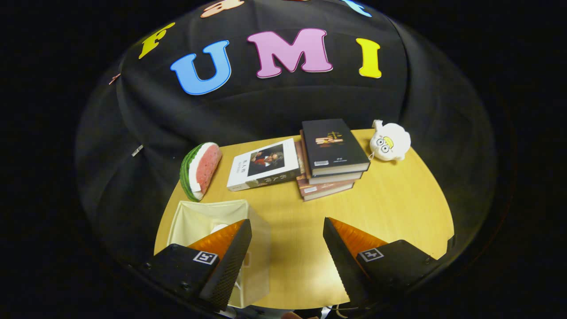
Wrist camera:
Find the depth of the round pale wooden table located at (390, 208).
34.3 cm
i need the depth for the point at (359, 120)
77.1 cm
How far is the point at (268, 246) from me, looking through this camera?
32.1 cm
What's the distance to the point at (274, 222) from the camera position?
39.1 cm
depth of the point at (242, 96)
62.8 cm
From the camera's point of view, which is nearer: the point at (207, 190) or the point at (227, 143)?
the point at (207, 190)
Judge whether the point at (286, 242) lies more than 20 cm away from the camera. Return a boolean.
true
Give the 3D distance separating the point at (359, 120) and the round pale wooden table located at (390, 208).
64.3 cm
